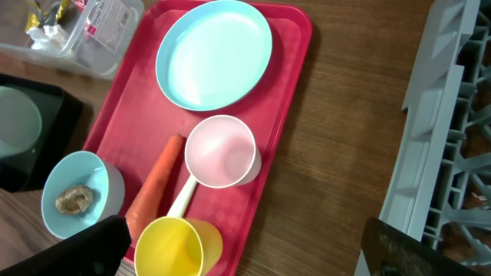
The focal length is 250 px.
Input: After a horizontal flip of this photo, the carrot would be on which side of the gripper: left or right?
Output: right
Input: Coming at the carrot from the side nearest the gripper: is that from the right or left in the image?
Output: right
